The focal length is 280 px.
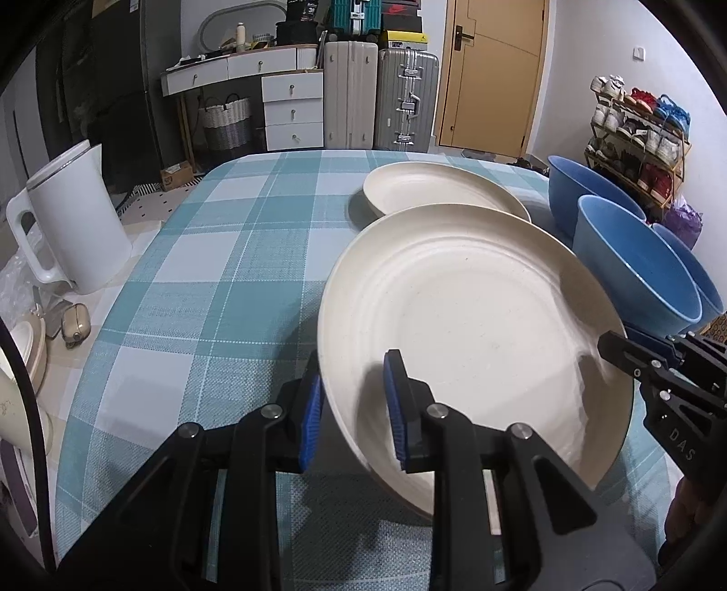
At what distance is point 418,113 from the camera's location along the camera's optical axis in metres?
1.651

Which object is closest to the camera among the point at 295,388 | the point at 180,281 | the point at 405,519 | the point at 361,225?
the point at 295,388

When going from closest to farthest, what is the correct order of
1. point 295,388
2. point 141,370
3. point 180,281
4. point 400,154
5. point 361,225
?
point 295,388 → point 141,370 → point 180,281 → point 361,225 → point 400,154

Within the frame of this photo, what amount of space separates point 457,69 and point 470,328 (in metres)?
2.773

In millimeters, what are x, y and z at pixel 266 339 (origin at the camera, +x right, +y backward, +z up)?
(-68, -200, -41)

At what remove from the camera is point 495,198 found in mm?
342

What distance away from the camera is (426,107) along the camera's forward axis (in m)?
1.621

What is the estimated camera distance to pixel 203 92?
1.618 m

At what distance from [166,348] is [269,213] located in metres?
0.213

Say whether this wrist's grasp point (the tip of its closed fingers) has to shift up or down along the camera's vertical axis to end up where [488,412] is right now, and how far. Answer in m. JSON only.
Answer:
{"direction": "down", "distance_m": 0.036}

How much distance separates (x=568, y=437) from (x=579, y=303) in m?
0.106

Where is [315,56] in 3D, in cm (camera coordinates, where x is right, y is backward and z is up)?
(-26.7, -134.2, 149.8)

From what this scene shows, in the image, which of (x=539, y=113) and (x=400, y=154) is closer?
(x=400, y=154)

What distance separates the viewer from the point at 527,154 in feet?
8.009

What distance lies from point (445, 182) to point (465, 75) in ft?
8.269

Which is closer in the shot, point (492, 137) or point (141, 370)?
point (141, 370)

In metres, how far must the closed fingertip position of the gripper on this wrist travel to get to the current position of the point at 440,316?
0.069

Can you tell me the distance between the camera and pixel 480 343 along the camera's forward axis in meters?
0.160

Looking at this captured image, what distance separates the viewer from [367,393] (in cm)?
12.7

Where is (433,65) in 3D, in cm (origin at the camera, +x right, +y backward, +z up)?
(52.5, -139.9, 149.6)

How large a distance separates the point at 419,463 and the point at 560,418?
0.136 metres

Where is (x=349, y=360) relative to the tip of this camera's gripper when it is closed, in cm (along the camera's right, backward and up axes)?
(-0.3, -0.5, -0.2)

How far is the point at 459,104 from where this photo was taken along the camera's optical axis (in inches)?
83.63

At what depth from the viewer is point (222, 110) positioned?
58.83 inches

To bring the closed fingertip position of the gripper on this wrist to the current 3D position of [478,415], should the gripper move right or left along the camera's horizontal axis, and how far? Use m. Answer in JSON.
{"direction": "right", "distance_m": 0.068}

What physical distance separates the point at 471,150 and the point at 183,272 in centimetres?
292.0

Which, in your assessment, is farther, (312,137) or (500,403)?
(312,137)
